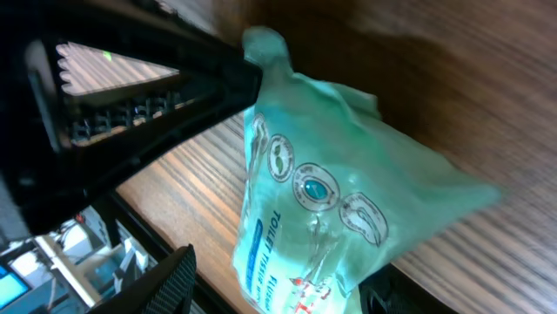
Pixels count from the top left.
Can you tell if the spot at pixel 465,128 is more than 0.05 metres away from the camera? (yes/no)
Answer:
Yes
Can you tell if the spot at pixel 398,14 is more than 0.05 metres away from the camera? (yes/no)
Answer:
Yes
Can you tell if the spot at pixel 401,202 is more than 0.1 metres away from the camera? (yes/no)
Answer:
No
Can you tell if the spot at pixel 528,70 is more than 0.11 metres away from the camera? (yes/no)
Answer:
No
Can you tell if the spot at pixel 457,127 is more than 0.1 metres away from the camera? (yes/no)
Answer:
No
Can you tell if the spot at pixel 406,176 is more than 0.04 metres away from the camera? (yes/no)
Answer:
Yes
